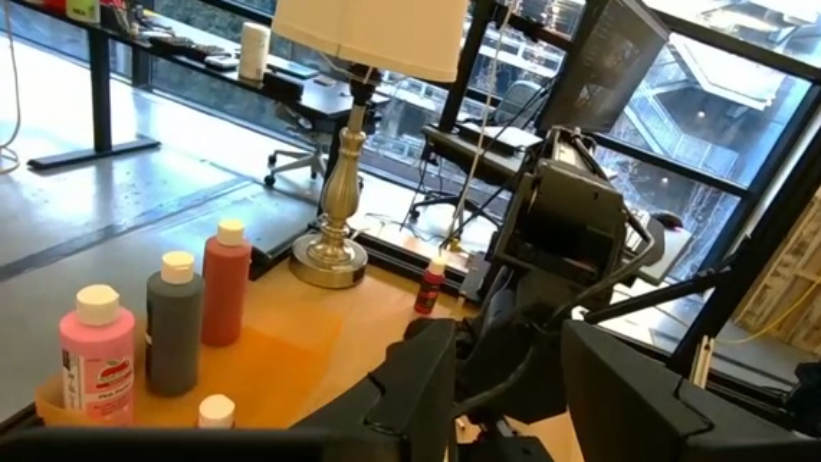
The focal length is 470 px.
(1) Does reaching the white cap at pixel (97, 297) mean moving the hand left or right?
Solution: Compared with the jaws, the white cap at pixel (97, 297) is off to the left.
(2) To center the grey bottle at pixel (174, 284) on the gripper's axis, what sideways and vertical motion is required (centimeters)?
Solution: The alignment correction needed for the grey bottle at pixel (174, 284) in the end effector's frame is 29.1 cm to the left and 12.1 cm down.
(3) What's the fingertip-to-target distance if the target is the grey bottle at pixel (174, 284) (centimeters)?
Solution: Measured from the fingertips, the grey bottle at pixel (174, 284) is 44.4 cm away.
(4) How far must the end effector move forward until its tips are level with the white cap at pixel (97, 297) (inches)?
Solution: Along where the gripper points, the separation between its tips and the white cap at pixel (97, 297) is 9.5 in.
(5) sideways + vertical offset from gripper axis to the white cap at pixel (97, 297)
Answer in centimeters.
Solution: Aligning the claw with the white cap at pixel (97, 297) in the gripper frame takes 30.8 cm to the left and 10.1 cm down.
